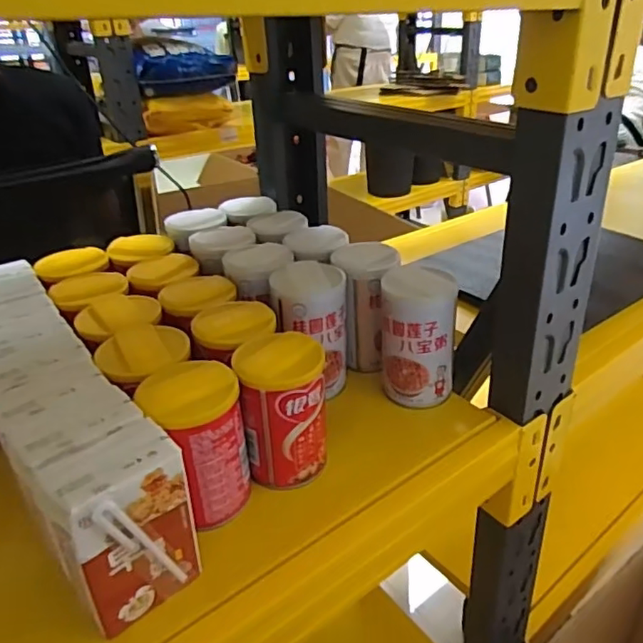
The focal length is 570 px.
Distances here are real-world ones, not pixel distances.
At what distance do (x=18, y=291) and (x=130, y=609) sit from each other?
0.927 ft

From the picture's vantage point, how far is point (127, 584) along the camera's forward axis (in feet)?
1.109

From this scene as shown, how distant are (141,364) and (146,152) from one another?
42.5cm

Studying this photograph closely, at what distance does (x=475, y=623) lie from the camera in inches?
25.82

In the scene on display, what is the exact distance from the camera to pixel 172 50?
58.11 inches

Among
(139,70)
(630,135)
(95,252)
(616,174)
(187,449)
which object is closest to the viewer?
(187,449)

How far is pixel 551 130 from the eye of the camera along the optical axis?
0.369 m

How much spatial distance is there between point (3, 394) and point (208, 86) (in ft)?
4.333

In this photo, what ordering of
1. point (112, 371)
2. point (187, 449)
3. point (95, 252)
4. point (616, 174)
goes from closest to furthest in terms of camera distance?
point (187, 449) < point (112, 371) < point (95, 252) < point (616, 174)

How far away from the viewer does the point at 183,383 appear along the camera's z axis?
1.272 feet

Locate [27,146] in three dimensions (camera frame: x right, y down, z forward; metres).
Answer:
(-0.477, -0.286, 0.963)

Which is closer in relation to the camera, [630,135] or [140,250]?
[140,250]

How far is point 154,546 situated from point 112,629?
5.0 centimetres

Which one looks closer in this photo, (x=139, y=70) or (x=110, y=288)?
(x=110, y=288)

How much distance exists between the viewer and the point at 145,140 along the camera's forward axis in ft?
4.904

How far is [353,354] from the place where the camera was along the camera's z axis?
0.550 m

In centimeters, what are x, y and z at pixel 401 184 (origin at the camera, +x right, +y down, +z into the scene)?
(31.3, -53.4, 218.8)

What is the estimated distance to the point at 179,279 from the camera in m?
0.524

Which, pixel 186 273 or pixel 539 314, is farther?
pixel 186 273

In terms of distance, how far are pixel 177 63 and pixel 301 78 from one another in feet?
2.947

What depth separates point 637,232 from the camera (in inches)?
63.87

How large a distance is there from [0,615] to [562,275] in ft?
1.977

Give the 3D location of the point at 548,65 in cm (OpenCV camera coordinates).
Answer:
(14.6, -16.5, 35.3)
